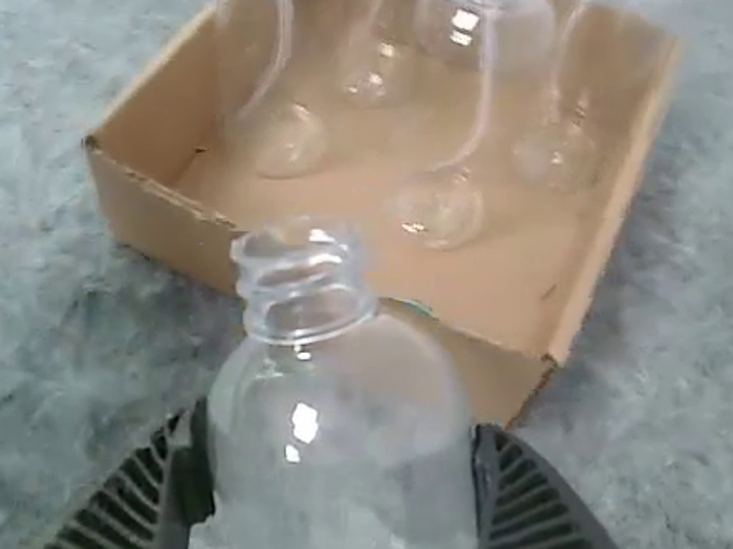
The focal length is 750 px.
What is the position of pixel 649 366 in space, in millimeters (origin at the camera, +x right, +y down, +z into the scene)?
(100, 33, 271)

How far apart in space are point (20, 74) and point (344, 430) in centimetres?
26.7

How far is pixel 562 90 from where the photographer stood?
0.31m

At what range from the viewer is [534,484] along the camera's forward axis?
0.367 ft

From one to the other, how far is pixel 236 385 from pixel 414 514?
0.04m

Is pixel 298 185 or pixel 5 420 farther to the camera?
pixel 298 185

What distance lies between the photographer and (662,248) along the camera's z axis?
0.30 m

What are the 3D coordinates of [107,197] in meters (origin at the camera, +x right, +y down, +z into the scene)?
(-0.088, -0.026, 0.250)

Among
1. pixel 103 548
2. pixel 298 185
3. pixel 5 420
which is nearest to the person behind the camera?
pixel 103 548

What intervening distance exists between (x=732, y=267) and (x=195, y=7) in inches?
10.14

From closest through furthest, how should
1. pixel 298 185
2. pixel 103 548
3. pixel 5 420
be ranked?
1. pixel 103 548
2. pixel 5 420
3. pixel 298 185

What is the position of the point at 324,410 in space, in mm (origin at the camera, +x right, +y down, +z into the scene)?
(-7, 22, 119)

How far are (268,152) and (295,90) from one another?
33 mm

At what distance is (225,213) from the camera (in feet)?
0.95

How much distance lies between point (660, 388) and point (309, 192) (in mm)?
149

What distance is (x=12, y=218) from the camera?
27.4 cm

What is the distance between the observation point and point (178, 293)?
0.875ft

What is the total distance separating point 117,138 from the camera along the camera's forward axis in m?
0.24

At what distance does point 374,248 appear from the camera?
289 millimetres

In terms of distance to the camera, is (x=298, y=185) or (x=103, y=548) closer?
(x=103, y=548)

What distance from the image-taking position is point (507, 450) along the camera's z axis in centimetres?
11.9

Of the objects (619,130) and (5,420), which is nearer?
(5,420)

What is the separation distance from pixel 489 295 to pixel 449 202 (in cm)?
4.5
